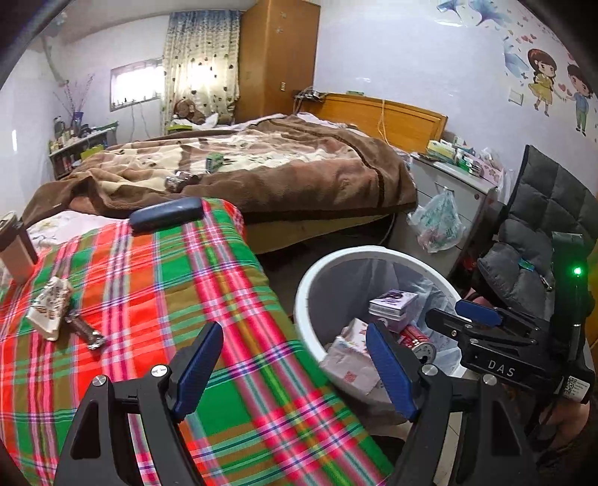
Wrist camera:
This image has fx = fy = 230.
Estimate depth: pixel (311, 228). Looks like 80.2 cm.
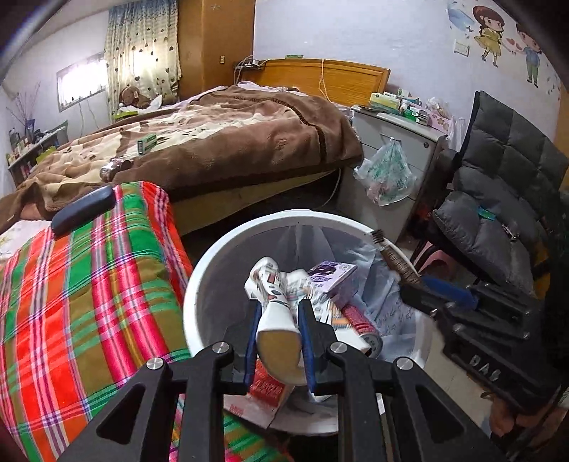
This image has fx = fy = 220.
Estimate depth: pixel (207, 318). Looks like 18.6 cm.
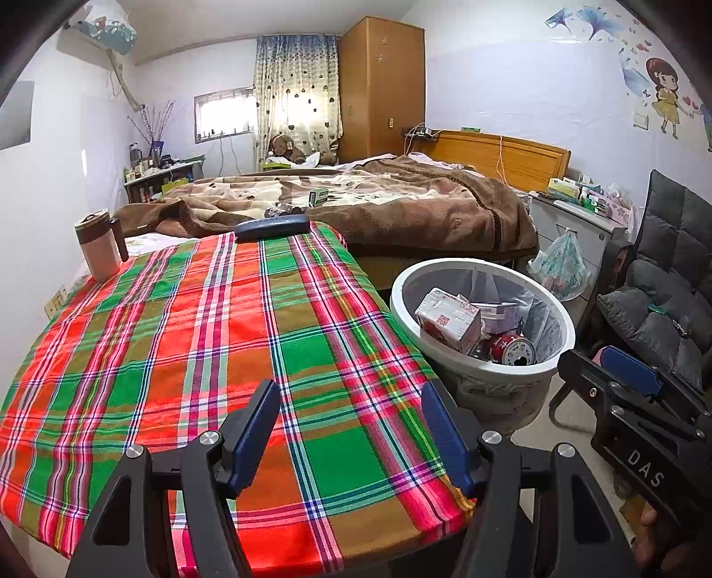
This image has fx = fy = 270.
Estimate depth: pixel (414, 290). Looks like 35.5 cm.
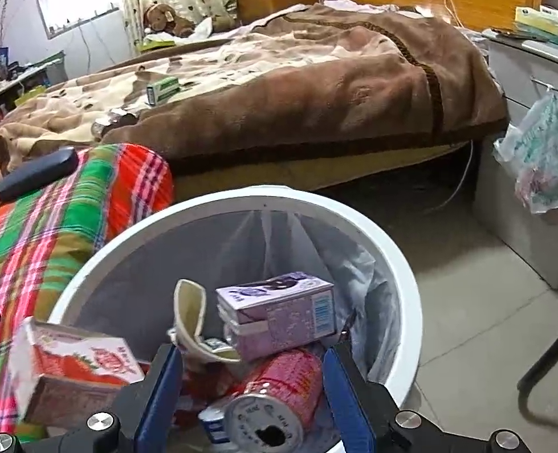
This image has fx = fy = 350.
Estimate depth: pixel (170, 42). Looks like 206.4 cm.
